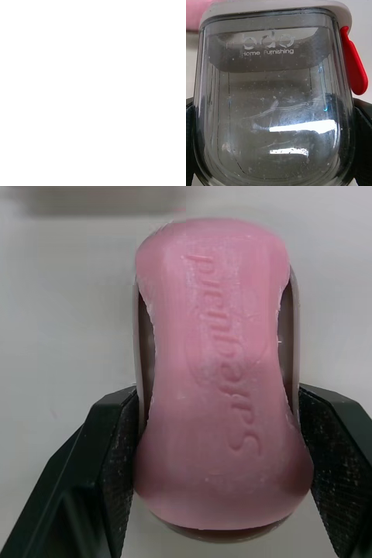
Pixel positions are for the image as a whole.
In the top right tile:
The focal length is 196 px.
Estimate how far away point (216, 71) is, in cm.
8.6
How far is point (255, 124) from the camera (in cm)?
7.8
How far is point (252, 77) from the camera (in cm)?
8.5
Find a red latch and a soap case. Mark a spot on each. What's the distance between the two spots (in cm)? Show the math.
Red latch: at (354, 67), depth ≈ 9.2 cm
Soap case: at (273, 120), depth ≈ 7.8 cm
Gap across the image ≈ 4.6 cm
Depth gap = 9.2 - 7.8 = 1.4 cm
Total distance = sqrt(gap across the image^2 + depth gap^2) = sqrt(4.6^2 + 1.4^2) = 4.8 cm
